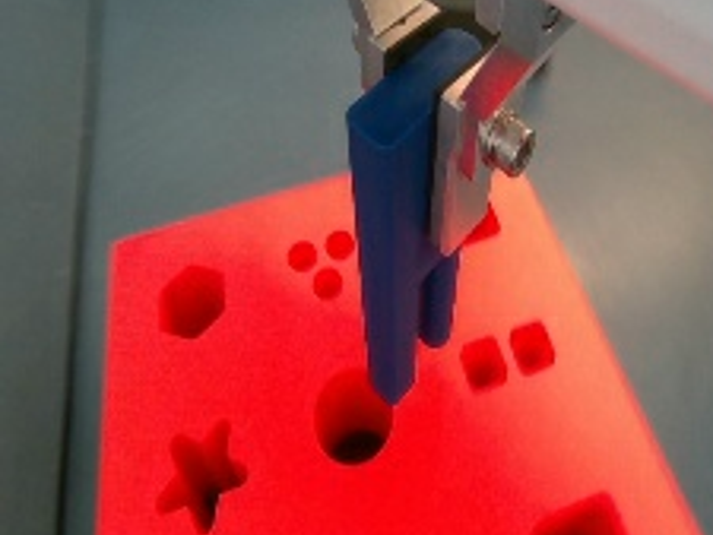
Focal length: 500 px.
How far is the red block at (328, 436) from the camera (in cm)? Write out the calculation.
Real size ≈ 23.7 cm
Edge pixels: (106, 436), (651, 436)
Size in pixels = 651 - 106 = 545 px
Depth = focal length × real size / size in pixels = 500 × 23.7 / 545 = 21.7 cm
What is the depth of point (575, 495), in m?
0.202
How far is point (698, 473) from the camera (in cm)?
25.8
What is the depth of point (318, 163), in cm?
36.6
